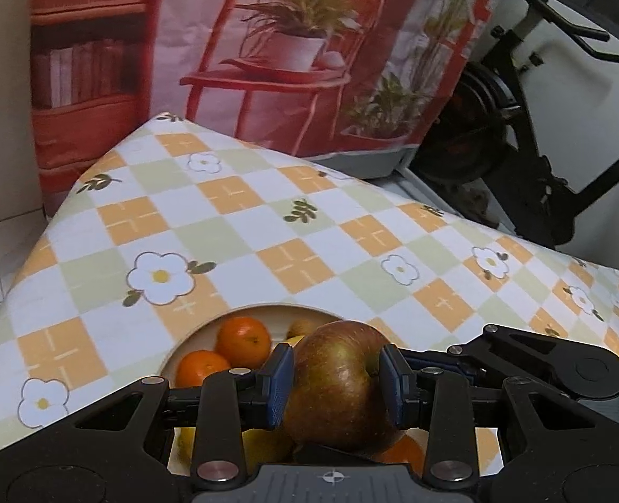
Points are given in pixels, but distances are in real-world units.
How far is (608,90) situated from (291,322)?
5.088 feet

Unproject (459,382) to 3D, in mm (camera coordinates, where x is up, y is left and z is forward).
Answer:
(-34, -38, 93)

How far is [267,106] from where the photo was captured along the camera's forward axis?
847 mm

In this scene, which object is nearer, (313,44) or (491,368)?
(491,368)

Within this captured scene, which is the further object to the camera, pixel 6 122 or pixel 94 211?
pixel 6 122

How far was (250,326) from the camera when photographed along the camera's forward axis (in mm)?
252

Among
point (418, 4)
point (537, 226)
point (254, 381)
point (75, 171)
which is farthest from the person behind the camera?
point (537, 226)

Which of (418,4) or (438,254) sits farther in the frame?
(418,4)

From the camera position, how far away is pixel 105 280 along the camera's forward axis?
28.1 cm

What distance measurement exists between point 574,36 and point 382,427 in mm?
1587

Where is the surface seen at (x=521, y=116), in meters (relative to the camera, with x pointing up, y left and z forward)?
(0.474, -0.727, 1.183)

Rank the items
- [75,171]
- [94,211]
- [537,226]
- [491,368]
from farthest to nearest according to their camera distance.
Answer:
[537,226], [75,171], [94,211], [491,368]

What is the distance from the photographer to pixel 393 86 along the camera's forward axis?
1063 millimetres

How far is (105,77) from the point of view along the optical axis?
552mm

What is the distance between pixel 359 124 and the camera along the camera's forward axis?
1101mm

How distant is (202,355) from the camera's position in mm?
230

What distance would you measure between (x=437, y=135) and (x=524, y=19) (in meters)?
0.573

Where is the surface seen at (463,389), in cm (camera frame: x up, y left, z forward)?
(-3.4, -3.8, 8.9)

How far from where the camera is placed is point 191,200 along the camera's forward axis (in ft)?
1.240

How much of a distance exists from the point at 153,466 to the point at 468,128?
1482mm

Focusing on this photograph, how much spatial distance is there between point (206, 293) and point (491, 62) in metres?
1.353

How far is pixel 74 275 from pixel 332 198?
0.289 m

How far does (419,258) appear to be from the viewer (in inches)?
16.69
